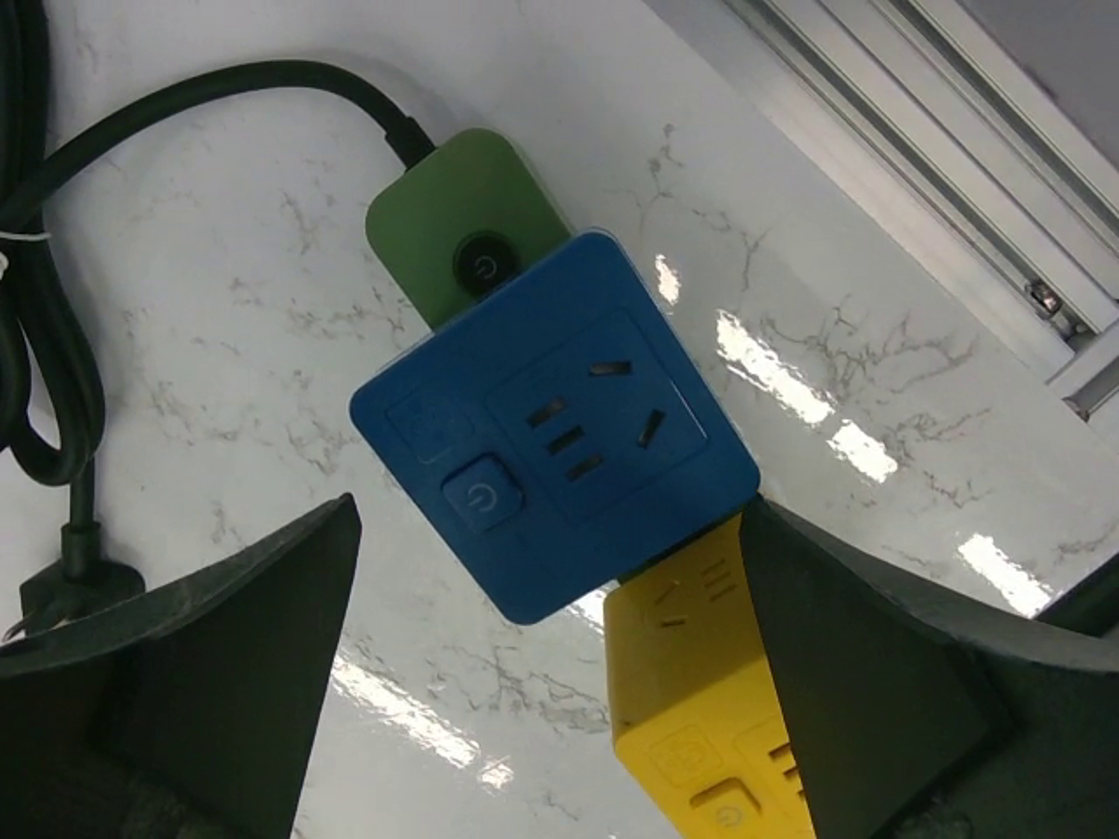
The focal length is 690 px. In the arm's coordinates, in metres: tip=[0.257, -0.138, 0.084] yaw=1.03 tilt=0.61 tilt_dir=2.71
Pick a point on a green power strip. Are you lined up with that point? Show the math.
Green power strip: at (458, 224)
Where the gripper would land if lowered vertically: (547, 516)
Gap right in the image ≈ -0.026 m
Gap up in the image ≈ 0.063 m
Image right, in the arm's axes = (cos(yaw), sin(yaw)) = (cos(1.03), sin(1.03)) = (0.515, 0.857)
Image up, in the arm's axes = (-sin(yaw), cos(yaw)) = (-0.857, 0.515)
Move = gap right · image right + gap up · image up = -0.026 · (0.515, 0.857) + 0.063 · (-0.857, 0.515) = (-0.067, 0.010) m
Target = tip + move = (0.257, -0.138) + (-0.067, 0.010) = (0.190, -0.128) m
Length of the move = √((-0.067)² + 0.010²) = 0.068 m
Lined up (within 0.02 m)? 0.068 ≥ 0.02, so no
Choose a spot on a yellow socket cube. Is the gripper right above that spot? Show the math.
Yellow socket cube: at (700, 708)
Where the gripper would land if lowered vertically: (547, 516)
Gap right in the image ≈ 0.032 m
Gap up in the image ≈ -0.037 m
Image right, in the arm's axes = (cos(yaw), sin(yaw)) = (cos(1.03), sin(1.03)) = (0.515, 0.857)
Image up, in the arm's axes = (-sin(yaw), cos(yaw)) = (-0.857, 0.515)
Move = gap right · image right + gap up · image up = 0.032 · (0.515, 0.857) + (-0.037) · (-0.857, 0.515) = (0.048, 0.008) m
Target = tip + move = (0.257, -0.138) + (0.048, 0.008) = (0.305, -0.130) m
Length of the move = √(0.048² + 0.008²) = 0.049 m
Lined up (within 0.02 m)? 0.049 ≥ 0.02, so no
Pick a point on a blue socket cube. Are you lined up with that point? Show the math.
Blue socket cube: at (556, 423)
Where the gripper would land if lowered vertically: (547, 516)
Gap right in the image ≈ 0.003 m
Gap up in the image ≈ 0.025 m
Image right, in the arm's axes = (cos(yaw), sin(yaw)) = (cos(1.03), sin(1.03)) = (0.515, 0.857)
Image up, in the arm's axes = (-sin(yaw), cos(yaw)) = (-0.857, 0.515)
Move = gap right · image right + gap up · image up = 0.003 · (0.515, 0.857) + 0.025 · (-0.857, 0.515) = (-0.020, 0.015) m
Target = tip + move = (0.257, -0.138) + (-0.020, 0.015) = (0.237, -0.123) m
Length of the move = √((-0.020)² + 0.015²) = 0.025 m
Lined up (within 0.02 m)? 0.025 ≥ 0.02, so no
